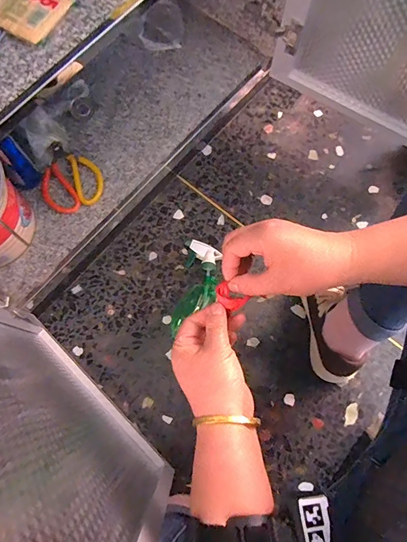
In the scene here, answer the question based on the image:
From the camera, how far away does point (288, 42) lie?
68.5cm

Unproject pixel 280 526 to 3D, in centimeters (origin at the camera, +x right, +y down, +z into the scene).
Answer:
(5.9, 19.7, 28.9)

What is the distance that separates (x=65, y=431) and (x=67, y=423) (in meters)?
0.029

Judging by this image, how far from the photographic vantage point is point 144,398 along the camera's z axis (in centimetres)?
68.0

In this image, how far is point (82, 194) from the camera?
651 millimetres

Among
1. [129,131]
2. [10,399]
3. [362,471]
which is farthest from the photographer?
[129,131]

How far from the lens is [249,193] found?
0.809 m

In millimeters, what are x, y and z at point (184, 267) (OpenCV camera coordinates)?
(-39, -6, 759)

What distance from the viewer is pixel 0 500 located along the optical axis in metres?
0.208

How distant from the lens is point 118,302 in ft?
2.407

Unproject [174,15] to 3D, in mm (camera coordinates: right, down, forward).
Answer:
(-58, -484, 734)

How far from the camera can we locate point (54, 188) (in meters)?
0.648

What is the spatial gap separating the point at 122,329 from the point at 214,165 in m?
0.398

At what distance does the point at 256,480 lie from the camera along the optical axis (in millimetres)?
297

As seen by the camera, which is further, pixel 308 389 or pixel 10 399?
pixel 308 389

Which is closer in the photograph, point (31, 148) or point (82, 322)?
point (31, 148)

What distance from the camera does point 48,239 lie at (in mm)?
626

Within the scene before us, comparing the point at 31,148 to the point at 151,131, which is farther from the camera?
the point at 151,131

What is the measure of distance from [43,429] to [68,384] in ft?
0.630

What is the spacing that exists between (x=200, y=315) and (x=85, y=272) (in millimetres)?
445

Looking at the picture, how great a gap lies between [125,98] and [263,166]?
0.313m

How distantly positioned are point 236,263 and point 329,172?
0.555 metres

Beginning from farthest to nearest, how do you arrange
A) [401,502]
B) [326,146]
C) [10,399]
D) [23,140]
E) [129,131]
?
1. [326,146]
2. [129,131]
3. [23,140]
4. [10,399]
5. [401,502]
